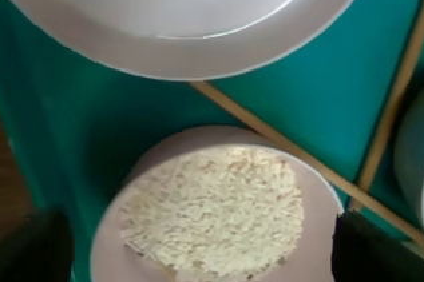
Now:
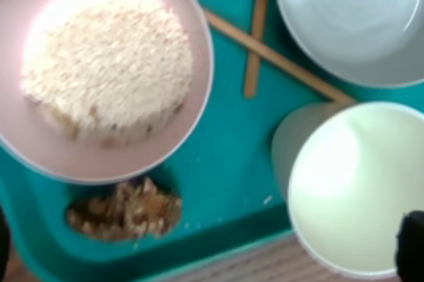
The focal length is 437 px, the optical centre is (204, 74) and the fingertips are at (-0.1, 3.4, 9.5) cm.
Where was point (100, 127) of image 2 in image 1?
[201, 272]
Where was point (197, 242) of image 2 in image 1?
out of view
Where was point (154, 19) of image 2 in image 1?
[268, 173]
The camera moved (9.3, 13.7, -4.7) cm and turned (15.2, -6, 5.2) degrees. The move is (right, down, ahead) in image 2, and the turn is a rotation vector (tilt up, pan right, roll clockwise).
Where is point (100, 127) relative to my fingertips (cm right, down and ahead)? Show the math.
In image 1: (201, 272)
Lens distortion: small
With the camera's turn undone = (201, 272) rotated by (-15.2, 6, -5.2) degrees = (278, 435)
Disparity in y = 435 − 127 = 308 px
Pixels from centre = 435 − 74 = 361 px
Depth = (focal length × move down − pixels from centre × move ahead) ÷ disparity = (437 × 13.7 − 361 × (-4.7)) ÷ 308 = (5986.9 − (-1696.7)) ÷ 308 = 7683.6 ÷ 308 = 24.9 cm
Right of the camera = (x − centre x) × depth ÷ focal length = (100 − 204) × 24.9 ÷ 437 = -5.9 cm
Down from the camera = (y − centre y) × depth ÷ focal length = (127 − 74) × 24.9 ÷ 437 = 3.0 cm
From the fingertips = (right, down, depth) − fingertips = (-5.9, 3.0, 24.9) − (-0.1, 3.4, 9.5) = (-5.8, -0.4, 15.4) cm
If I closed now, would that point be between the fingertips? no
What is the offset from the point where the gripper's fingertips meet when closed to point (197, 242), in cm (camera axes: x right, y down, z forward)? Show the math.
In image 1: out of view, so can't triangulate
Depth ≈ 26.3 cm
Right of the camera = (x − centre x) × depth ÷ focal length = (197 − 204) × 26.3 ÷ 437 = -0.4 cm
Down from the camera = (y − centre y) × depth ÷ focal length = (242 − 74) × 26.3 ÷ 437 = 10.1 cm
From the fingertips = (right, down, depth) − fingertips = (-0.4, 10.1, 26.3) − (-0.1, 3.4, 9.5) = (-0.3, 6.7, 16.8) cm
If I closed now, would that point be between the fingertips? no
